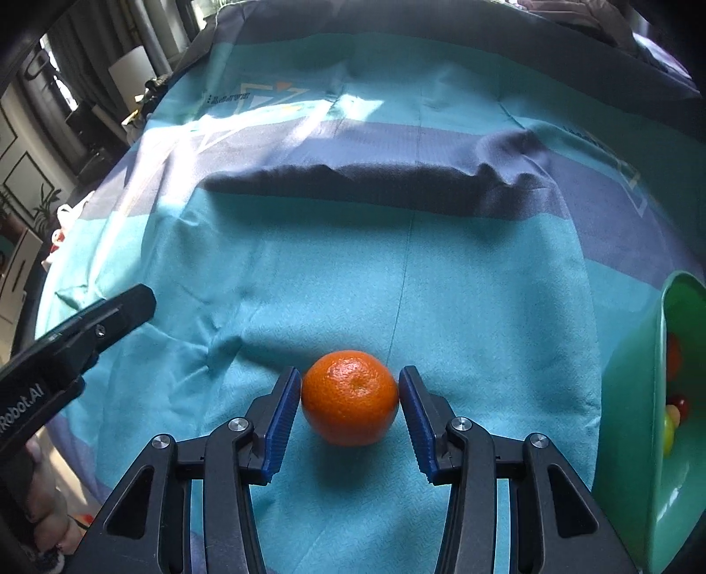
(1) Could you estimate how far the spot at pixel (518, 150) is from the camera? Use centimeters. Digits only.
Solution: 20.6
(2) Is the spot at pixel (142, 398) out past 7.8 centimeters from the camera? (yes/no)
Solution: yes
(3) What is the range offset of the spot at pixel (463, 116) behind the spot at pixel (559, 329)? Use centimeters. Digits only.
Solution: 13.9
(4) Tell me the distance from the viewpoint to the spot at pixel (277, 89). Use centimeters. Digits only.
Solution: 33.2
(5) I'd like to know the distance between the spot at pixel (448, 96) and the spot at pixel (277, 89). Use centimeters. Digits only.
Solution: 26.9
